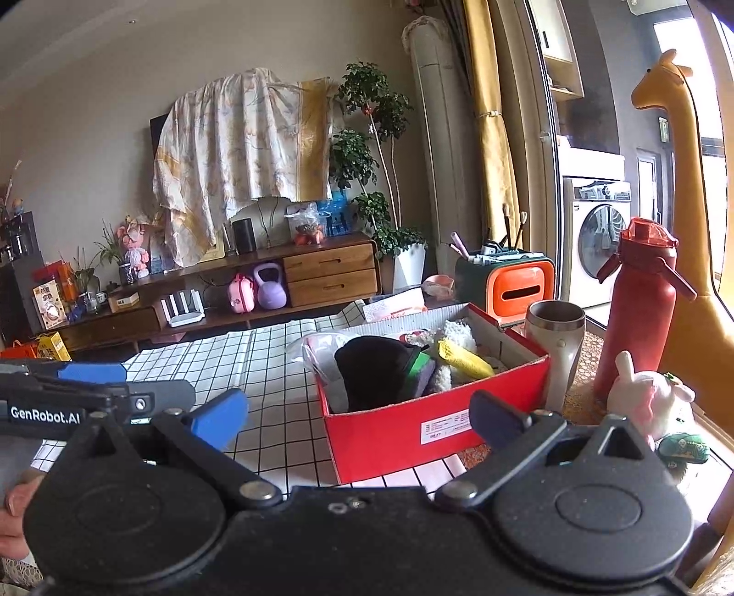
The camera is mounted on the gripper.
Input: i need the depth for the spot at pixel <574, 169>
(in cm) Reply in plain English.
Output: The camera depth at the spot at pixel <574, 169> is 152 centimeters.
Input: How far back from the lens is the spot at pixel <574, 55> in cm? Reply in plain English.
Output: Seen from the camera, the spot at pixel <574, 55> lies at a depth of 157 centimeters.
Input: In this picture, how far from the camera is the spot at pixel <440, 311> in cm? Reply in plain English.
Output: The spot at pixel <440, 311> sits 55 centimeters from the camera.
